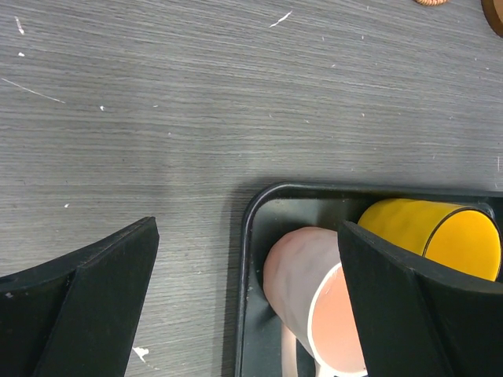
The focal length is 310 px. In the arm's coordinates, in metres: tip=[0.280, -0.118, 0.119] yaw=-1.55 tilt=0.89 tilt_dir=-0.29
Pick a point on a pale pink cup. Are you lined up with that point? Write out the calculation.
Pale pink cup: at (304, 283)
Going straight down, the gripper lands at: (202, 204)
Gap right in the image ≈ 0.050 m
Gap up in the image ≈ -0.044 m
Image right, in the arm's axes = (cos(yaw), sin(yaw)) = (cos(-1.55), sin(-1.55)) = (0.021, -1.000)
Image up, in the arm's axes = (-sin(yaw), cos(yaw)) = (1.000, 0.021)
Move = gap right × image right + gap up × image up = 0.050 × (0.021, -1.000) + (-0.044) × (1.000, 0.021) = (-0.043, -0.051) m
New position = tip + move = (0.280, -0.118) + (-0.043, -0.051) = (0.237, -0.169) m
Length of the move = √((-0.043)² + (-0.051)²) = 0.067 m
Lined up (within 0.02 m)? 0.067 ≥ 0.02, so no
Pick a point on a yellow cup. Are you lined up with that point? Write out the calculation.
Yellow cup: at (457, 236)
Going straight down, the gripper lands at: (202, 204)
Gap right in the image ≈ 0.213 m
Gap up in the image ≈ -0.027 m
Image right, in the arm's axes = (cos(yaw), sin(yaw)) = (cos(-1.55), sin(-1.55)) = (0.021, -1.000)
Image up, in the arm's axes = (-sin(yaw), cos(yaw)) = (1.000, 0.021)
Move = gap right × image right + gap up × image up = 0.213 × (0.021, -1.000) + (-0.027) × (1.000, 0.021) = (-0.023, -0.214) m
New position = tip + move = (0.280, -0.118) + (-0.023, -0.214) = (0.257, -0.332) m
Length of the move = √((-0.023)² + (-0.214)²) = 0.215 m
Lined up (within 0.02 m)? 0.215 ≥ 0.02, so no
